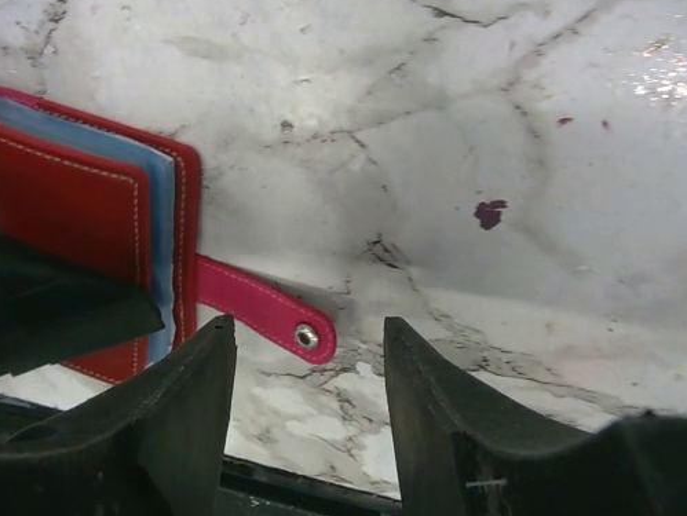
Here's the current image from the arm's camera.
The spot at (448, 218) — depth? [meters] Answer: Around 0.151 m
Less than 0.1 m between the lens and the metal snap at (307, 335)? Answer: No
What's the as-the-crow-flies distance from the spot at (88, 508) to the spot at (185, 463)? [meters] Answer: Around 0.038 m
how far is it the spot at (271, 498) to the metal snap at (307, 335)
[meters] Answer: Around 0.128 m
